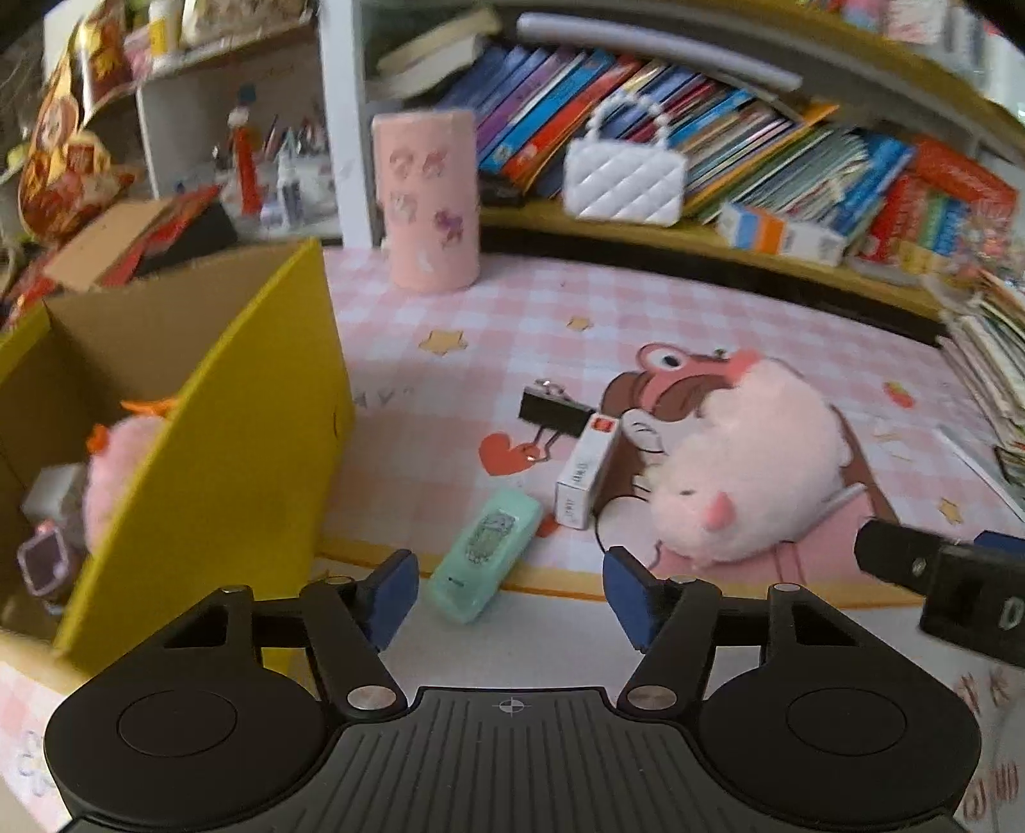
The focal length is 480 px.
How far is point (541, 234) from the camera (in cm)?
48.7
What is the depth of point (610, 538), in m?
0.234
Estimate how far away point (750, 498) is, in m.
0.190
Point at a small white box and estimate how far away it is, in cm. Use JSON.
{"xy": [590, 468], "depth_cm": 22.6}
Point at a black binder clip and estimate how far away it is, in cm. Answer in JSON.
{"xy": [555, 411], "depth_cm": 28.0}
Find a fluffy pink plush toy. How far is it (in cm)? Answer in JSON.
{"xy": [750, 462], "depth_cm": 19.5}
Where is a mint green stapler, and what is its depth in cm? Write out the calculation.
Position in the image: (486, 552)
Endpoints: (460, 535), (509, 571)
Apparent span = √((509 − 460)² + (571 − 535)²) = 61 px
True span ≈ 2.7 cm
Depth = focal length × true span ÷ apparent span = 480 × 2.7 ÷ 61 = 21.2 cm
